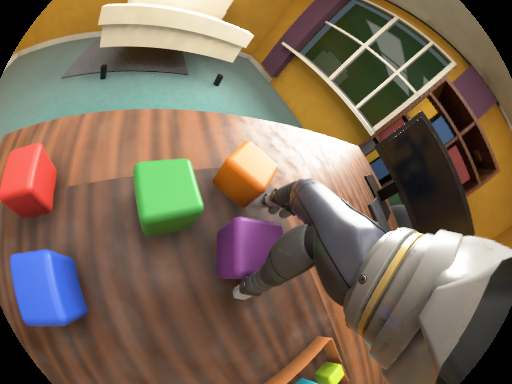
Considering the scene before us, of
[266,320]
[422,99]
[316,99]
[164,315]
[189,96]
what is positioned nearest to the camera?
[164,315]

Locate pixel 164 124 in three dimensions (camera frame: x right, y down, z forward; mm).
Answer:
(-158, -117, 246)

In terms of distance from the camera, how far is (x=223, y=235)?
0.187 m

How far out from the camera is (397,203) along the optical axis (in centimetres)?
111.5

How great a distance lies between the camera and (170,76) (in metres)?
1.418

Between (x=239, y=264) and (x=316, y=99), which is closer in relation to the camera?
(x=239, y=264)

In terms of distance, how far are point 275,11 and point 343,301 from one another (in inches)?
167.82

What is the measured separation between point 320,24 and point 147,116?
3140mm

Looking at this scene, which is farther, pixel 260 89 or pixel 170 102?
pixel 260 89

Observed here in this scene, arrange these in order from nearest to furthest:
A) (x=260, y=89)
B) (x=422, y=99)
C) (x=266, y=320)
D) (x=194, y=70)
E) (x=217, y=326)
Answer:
(x=217, y=326) → (x=266, y=320) → (x=422, y=99) → (x=194, y=70) → (x=260, y=89)

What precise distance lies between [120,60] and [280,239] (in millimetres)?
2481

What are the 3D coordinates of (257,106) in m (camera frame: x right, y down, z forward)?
(0.020, -1.114, 2.008)

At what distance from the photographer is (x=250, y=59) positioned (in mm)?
3050

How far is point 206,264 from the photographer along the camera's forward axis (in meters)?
0.181

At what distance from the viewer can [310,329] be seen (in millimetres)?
202

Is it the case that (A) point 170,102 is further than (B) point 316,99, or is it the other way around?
(B) point 316,99

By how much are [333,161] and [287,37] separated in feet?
9.952

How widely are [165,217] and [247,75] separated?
309.3 centimetres

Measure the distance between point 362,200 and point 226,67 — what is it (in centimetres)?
280.6

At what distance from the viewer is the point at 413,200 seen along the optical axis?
57.2 cm

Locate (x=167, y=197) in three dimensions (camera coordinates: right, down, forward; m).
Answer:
(-0.080, 0.005, 0.138)

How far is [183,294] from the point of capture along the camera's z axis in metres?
0.150

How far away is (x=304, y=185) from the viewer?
0.125 m
